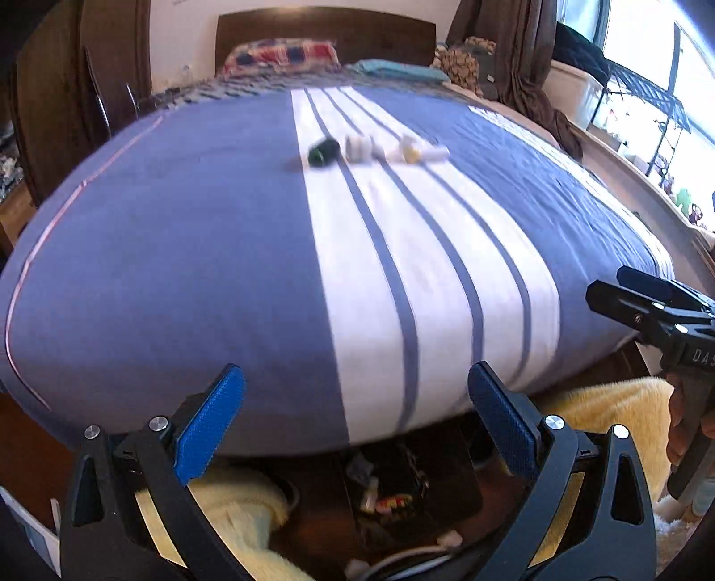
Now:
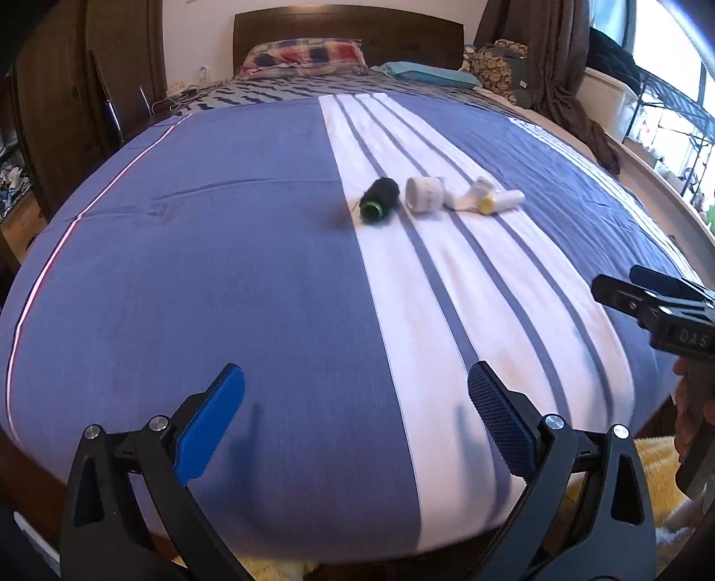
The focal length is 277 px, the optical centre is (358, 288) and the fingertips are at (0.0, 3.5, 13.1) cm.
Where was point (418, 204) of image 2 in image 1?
[352, 154]
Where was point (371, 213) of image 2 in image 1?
[316, 162]
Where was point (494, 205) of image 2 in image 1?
[419, 156]
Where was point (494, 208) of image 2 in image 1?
[419, 158]
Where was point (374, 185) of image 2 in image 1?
[319, 142]
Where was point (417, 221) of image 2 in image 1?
[352, 166]
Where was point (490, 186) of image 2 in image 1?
[415, 141]
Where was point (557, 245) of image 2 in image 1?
[476, 183]
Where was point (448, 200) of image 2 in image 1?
[377, 151]
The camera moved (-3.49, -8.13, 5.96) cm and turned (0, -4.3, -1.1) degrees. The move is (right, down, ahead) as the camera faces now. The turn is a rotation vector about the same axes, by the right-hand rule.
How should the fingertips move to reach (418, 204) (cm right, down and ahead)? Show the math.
Same point in image 1: (352, 154)
Lens distortion: too large to triangulate
Depth ~ 22.7 cm
Right of the camera ~ 5.1 cm
Down from the camera ~ -7.3 cm
From the fingertips = (right, down, depth) - fingertips = (5.1, -7.3, 22.7) - (0.0, 3.5, 13.1) = (5.1, -10.8, 9.6) cm
Between the fingers? no
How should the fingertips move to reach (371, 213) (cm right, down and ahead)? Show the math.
Same point in image 1: (316, 162)
Lens distortion: too large to triangulate
Depth ~ 22.2 cm
Right of the camera ~ 1.0 cm
Down from the camera ~ -6.2 cm
From the fingertips = (right, down, depth) - fingertips = (1.0, -6.2, 22.2) - (0.0, 3.5, 13.1) = (1.0, -9.7, 9.1) cm
Between the fingers? no
